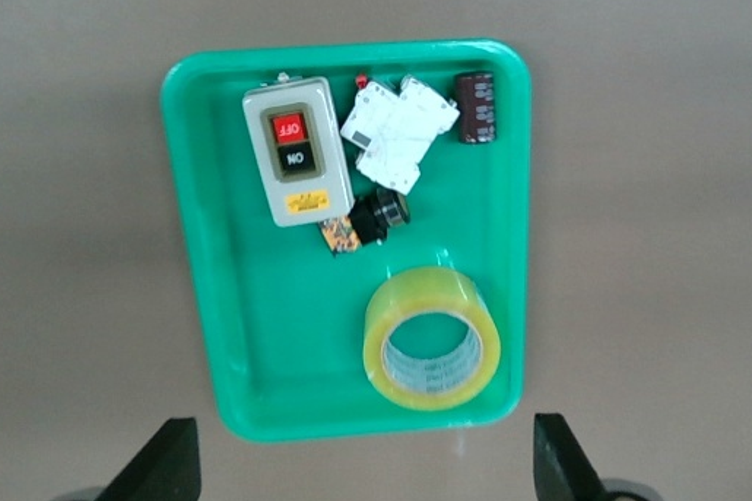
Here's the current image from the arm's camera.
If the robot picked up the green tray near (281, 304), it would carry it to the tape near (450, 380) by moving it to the right in the frame.
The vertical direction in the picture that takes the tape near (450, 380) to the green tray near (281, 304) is up.
